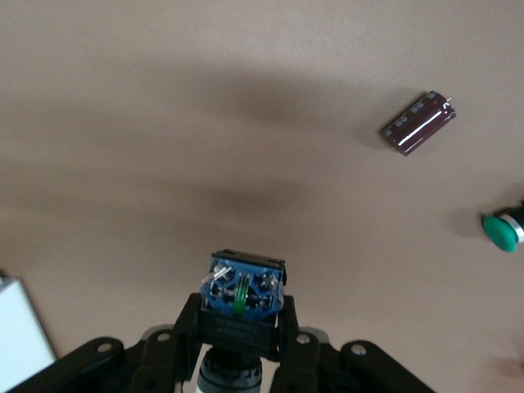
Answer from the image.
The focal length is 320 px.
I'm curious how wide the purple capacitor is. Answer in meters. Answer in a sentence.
Measured across, the purple capacitor comes to 0.032 m.
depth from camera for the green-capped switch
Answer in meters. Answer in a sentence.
In this image, the depth of the green-capped switch is roughly 0.298 m.
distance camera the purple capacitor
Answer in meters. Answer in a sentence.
The scene depth at the purple capacitor is 0.263 m.
